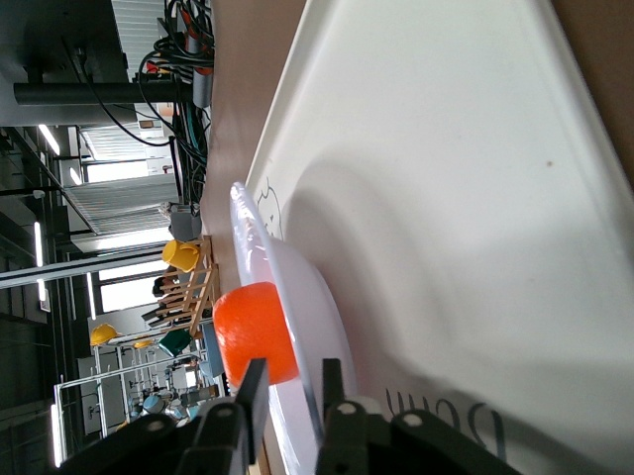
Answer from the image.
does the spot at pixel column 221, row 177 sit closer to the lens than the spot at pixel column 533, row 385 does
=> No.
How far does the spot at pixel column 246, row 333 sit from the spot at pixel column 221, row 177, in centimeters? Leave out the unit.
=> 48.1
If you measured straight from the spot at pixel column 396, row 67 to the spot at pixel column 533, row 385 with a ruler, what would you get, in centimeters? Leave out the unit.
=> 11.3
How far is the spot at pixel column 84, row 50 from where the picture was taken, in centimeters? Leave out the unit.
=> 70.3
I want to know how far the spot at pixel column 246, row 333 is from the camera. I need it in centimeters. Leave out the unit.
=> 20.7
Judge whether the spot at pixel column 518, row 169 lies more than 20 centimeters away from the camera.
=> No.
Camera distance of the spot at pixel column 589, row 142, in centimeters? Leave out the unit.
=> 7.9
How far into the scene is the spot at pixel column 396, row 67, counting from the camera, in centimeters? Leave out the unit.
=> 13.9
